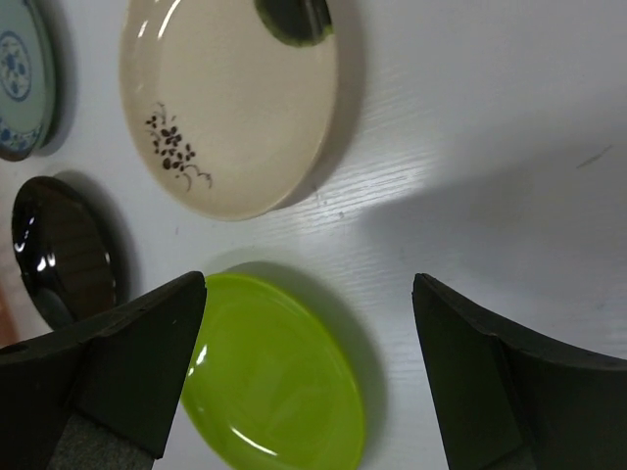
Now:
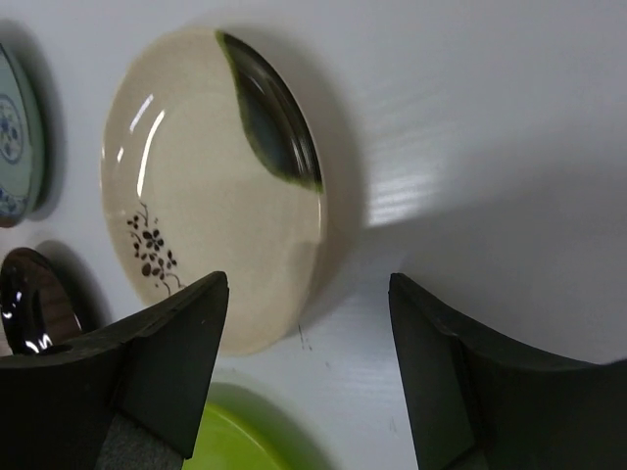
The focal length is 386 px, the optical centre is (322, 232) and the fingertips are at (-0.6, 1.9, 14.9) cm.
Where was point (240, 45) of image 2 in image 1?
out of view
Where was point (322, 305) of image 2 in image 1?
[334, 159]
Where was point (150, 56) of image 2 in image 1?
out of view
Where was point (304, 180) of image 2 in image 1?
[315, 37]
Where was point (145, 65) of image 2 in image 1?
out of view
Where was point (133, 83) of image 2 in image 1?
out of view
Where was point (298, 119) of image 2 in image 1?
out of view
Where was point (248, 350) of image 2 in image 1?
[262, 210]
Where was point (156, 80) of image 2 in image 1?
out of view
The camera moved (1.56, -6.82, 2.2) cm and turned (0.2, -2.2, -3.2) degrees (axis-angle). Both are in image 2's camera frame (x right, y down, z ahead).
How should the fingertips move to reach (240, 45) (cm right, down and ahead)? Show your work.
Same point in image 1: out of view, so can't triangulate
Depth by eye: about 15.0 cm
Right of the camera = (x - centre x) * depth / focal length = (240 - 322) * 15.0 / 386 = -3.2 cm
Down from the camera = (y - centre y) * depth / focal length = (45 - 232) * 15.0 / 386 = -7.3 cm
Offset = (right, down, depth) - fingertips = (-3.2, -7.3, 15.0) - (-0.6, 1.9, 14.9) = (-2.6, -9.2, 0.1) cm
If I closed now, would that point be between the fingertips? no
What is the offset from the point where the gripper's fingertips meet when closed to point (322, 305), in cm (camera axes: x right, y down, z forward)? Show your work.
Same point in image 1: (334, 159)
Lens distortion: small
Without the rotation = (334, 159) rotated by (-0.2, 2.2, 3.2) degrees = (353, 161)
Parallax in y = 161 - 305 = -144 px
Pixels from centre = 161 - 232 = -71 px
Depth = (focal length * move down - pixels from centre * move ahead) / parallax = (386 * (-6.82) - (-71) * 2.2) / (-144) = (-2632.52 - (-156.2)) / (-144) = -2476.32 / (-144) = 17.2 cm
Right of the camera = (x - centre x) * depth / focal length = (322 - 322) * 17.2 / 386 = 0.0 cm
Down from the camera = (y - centre y) * depth / focal length = (305 - 232) * 17.2 / 386 = 3.3 cm
Offset = (right, down, depth) - fingertips = (0.0, 3.3, 17.2) - (-0.6, 1.9, 14.9) = (0.6, 1.4, 2.3) cm
If I closed now, would that point be between the fingertips? no
